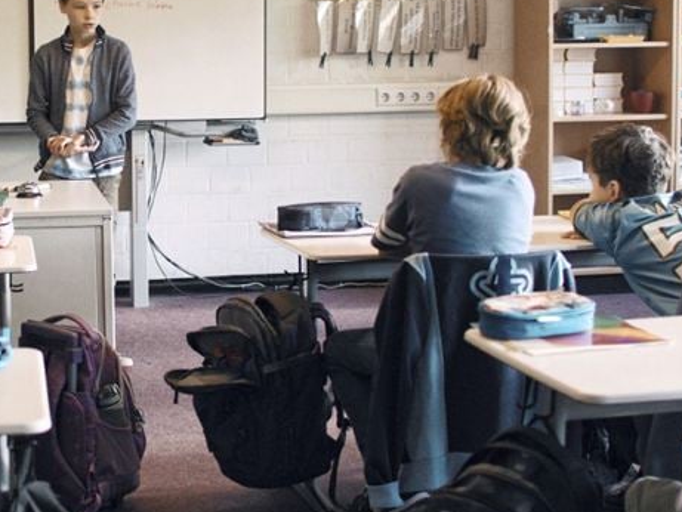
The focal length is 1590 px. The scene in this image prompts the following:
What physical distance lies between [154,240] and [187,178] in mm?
321

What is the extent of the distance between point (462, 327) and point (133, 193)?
3408mm

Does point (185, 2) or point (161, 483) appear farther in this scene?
point (185, 2)

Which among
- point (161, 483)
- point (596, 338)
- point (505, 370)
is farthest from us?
point (161, 483)

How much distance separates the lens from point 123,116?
607cm

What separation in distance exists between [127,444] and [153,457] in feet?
2.03

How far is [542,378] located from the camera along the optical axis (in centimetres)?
282

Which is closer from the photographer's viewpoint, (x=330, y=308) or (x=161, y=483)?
(x=161, y=483)

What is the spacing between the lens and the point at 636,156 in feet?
12.8

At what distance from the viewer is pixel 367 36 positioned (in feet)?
23.7

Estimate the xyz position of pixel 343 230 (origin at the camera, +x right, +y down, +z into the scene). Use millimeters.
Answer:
(7, -76, 4665)

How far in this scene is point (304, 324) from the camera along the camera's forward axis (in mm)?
4063

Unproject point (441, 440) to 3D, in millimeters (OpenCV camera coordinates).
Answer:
(226, 419, 3683)

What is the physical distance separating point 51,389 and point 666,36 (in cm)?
435

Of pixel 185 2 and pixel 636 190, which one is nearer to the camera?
pixel 636 190

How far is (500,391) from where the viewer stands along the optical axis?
3705 mm

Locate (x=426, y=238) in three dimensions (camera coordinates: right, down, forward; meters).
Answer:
(0.20, -0.04, 3.86)

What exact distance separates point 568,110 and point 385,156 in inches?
33.4

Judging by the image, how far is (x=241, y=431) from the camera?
159 inches

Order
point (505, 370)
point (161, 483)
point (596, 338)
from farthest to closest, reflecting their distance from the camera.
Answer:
1. point (161, 483)
2. point (505, 370)
3. point (596, 338)

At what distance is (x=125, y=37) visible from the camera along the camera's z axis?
22.3 ft

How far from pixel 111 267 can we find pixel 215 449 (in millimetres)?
1072

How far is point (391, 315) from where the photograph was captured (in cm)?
365
